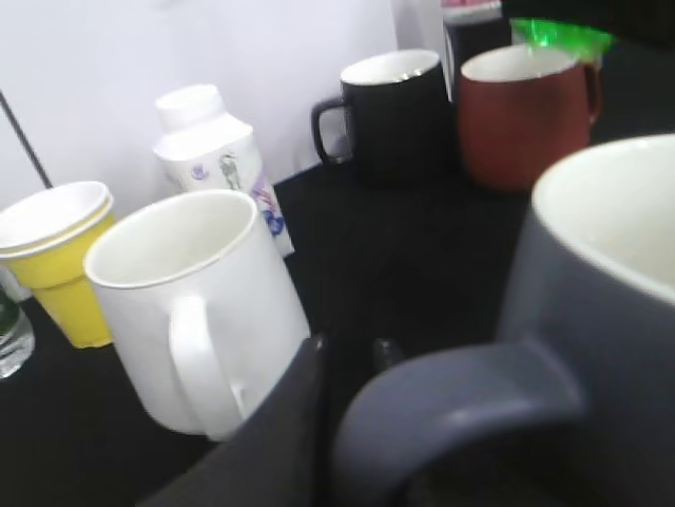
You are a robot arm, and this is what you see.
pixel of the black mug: x=406, y=111
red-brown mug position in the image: x=522, y=111
